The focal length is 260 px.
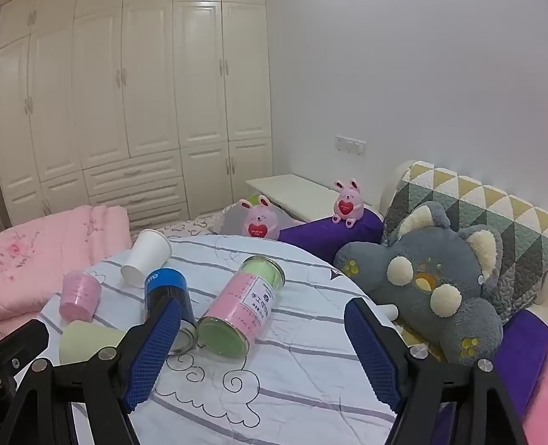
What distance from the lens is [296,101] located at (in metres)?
1.716

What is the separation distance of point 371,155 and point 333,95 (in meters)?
0.447

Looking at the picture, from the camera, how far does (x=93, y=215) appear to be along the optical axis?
3.908 feet

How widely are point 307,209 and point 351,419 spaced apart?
1168 millimetres

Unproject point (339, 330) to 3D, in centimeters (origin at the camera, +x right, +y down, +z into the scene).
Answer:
(8.4, 13.6, 30.4)

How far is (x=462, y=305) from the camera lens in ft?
1.751

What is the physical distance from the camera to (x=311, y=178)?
1.791 m

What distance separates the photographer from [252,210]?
76.7 cm

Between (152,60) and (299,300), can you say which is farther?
(152,60)

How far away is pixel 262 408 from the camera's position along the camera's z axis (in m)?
0.209

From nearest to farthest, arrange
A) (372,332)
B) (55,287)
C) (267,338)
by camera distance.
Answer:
1. (372,332)
2. (267,338)
3. (55,287)

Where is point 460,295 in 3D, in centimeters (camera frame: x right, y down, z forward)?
(50.1, 18.7, 54.5)

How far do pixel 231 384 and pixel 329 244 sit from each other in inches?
26.37

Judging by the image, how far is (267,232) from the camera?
29.85 inches

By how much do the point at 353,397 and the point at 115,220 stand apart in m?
1.396

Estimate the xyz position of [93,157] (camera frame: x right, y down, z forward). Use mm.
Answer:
(-1315, -494, 1540)

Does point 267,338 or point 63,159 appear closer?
point 267,338

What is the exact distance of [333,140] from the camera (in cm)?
149.9

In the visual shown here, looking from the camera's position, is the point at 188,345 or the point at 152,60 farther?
the point at 152,60

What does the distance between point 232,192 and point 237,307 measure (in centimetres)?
196.9

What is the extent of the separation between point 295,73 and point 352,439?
1939 millimetres

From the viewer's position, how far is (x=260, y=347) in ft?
0.939

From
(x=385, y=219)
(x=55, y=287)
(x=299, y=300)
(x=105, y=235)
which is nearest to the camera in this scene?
(x=299, y=300)
